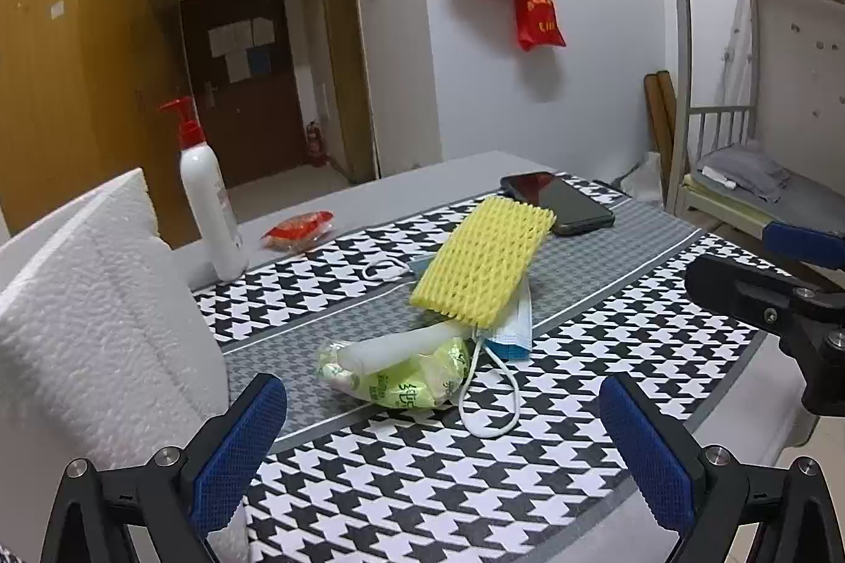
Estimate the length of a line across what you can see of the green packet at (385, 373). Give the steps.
Actual span ~ 8.6 cm
Edges: (317, 376), (466, 371)
Span in pixels = sqrt((466 - 317)**2 + (376 - 371)**2) = 149 px
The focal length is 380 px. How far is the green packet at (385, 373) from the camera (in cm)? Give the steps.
Depth = focal length * actual span / span in pixels = 380 * 8.6 / 149 = 21.9 cm
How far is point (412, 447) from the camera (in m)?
0.191
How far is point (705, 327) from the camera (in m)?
0.235
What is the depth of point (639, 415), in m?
0.083
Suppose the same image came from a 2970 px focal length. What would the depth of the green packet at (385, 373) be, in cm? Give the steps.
Depth = focal length * actual span / span in pixels = 2970 * 8.6 / 149 = 171.4 cm
